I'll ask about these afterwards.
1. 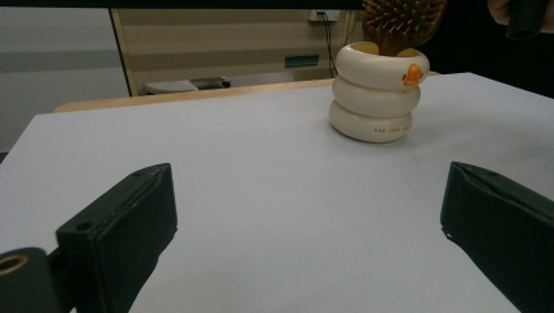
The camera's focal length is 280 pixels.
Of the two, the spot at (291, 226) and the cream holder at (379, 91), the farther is the cream holder at (379, 91).
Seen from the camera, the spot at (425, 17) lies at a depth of 0.291 m.
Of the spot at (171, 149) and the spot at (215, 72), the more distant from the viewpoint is the spot at (215, 72).
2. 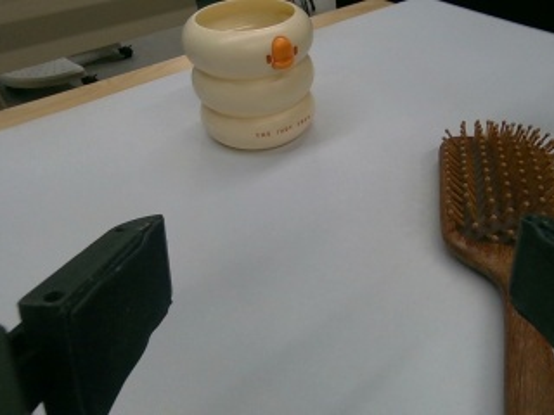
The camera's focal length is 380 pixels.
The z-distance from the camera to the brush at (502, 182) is 0.237 m.
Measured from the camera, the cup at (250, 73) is 0.272 m away.
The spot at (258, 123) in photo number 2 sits 0.301 m from the camera.
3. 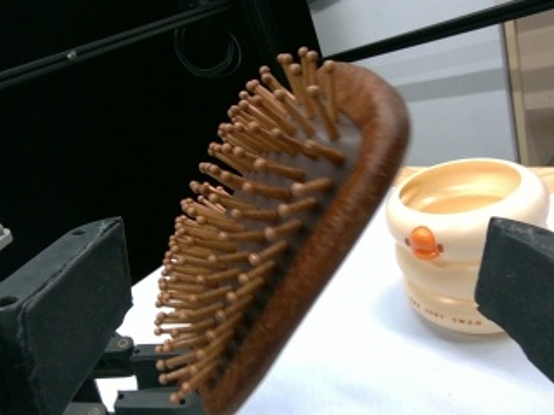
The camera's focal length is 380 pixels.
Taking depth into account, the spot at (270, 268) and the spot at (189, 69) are 1.432 m apart.
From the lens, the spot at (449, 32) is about 1.017 m away.
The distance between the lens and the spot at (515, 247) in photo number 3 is 0.084 m.
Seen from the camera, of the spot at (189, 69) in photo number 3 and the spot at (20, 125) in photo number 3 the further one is the spot at (189, 69) in photo number 3.
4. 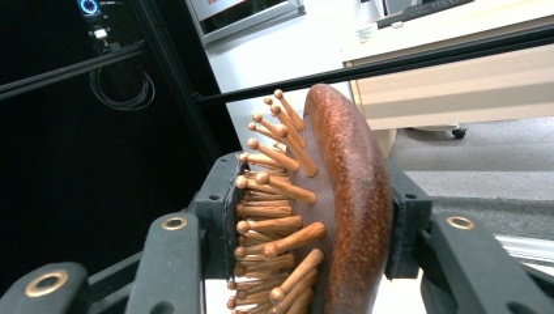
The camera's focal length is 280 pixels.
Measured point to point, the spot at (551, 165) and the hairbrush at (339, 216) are 1.667 m apart.
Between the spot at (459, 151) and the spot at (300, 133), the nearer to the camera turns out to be the spot at (300, 133).
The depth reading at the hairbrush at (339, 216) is 0.070 m.
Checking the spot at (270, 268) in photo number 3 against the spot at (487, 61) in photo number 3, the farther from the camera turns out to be the spot at (487, 61) in photo number 3.
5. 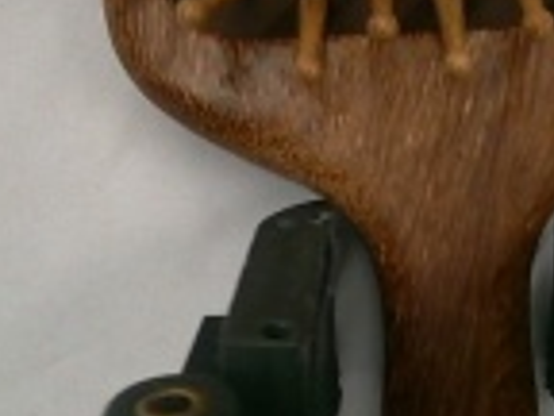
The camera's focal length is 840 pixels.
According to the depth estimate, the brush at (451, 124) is 0.083 m from the camera.
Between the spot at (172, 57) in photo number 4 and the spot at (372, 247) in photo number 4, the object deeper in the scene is the spot at (172, 57) in photo number 4.
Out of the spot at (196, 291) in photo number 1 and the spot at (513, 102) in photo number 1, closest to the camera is the spot at (196, 291) in photo number 1.
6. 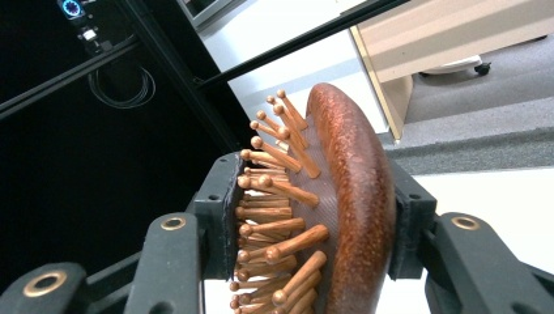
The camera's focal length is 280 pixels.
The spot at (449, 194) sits 0.314 m from the camera.
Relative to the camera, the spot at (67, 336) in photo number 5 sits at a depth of 0.112 m.
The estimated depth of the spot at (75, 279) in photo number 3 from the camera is 0.070 m.
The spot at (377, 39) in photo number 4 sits 1.106 m from the camera.
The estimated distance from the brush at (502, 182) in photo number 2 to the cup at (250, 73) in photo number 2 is 0.189 m.
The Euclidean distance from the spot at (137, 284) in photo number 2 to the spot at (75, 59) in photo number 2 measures 2.189 m.
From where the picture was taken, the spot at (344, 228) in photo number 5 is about 0.095 m away.
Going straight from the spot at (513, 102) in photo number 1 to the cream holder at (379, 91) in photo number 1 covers 0.350 m.
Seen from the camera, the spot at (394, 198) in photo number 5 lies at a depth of 0.084 m.
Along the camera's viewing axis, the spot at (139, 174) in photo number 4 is 1.329 m out.
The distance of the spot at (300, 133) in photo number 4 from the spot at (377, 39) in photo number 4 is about 1.160 m.
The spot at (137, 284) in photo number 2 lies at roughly 0.078 m from the camera.
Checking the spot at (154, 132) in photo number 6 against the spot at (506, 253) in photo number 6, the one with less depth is the spot at (506, 253) in photo number 6.
